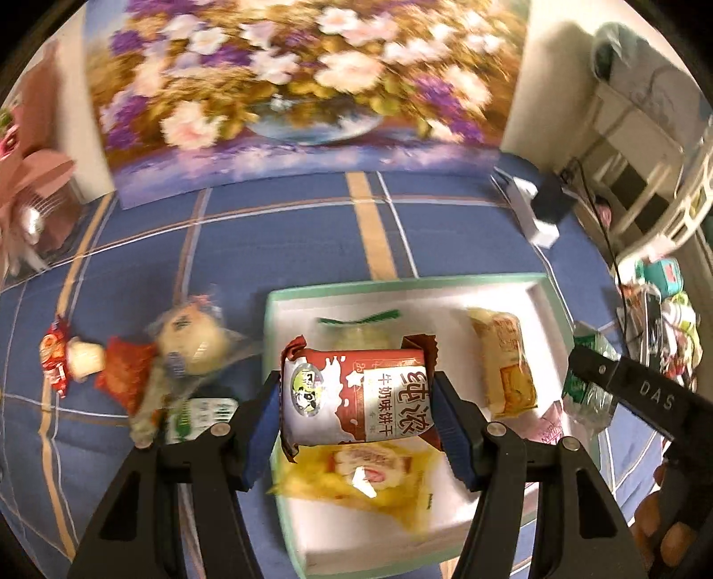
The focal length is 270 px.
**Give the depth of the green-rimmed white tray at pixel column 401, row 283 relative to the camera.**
23.5 centimetres

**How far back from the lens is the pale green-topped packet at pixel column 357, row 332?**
21.2 centimetres

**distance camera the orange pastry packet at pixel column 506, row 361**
19.5 centimetres

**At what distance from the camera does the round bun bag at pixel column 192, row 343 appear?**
16.8 centimetres

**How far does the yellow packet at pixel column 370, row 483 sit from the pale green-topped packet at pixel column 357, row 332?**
11.3 centimetres

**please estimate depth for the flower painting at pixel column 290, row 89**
24.1 centimetres

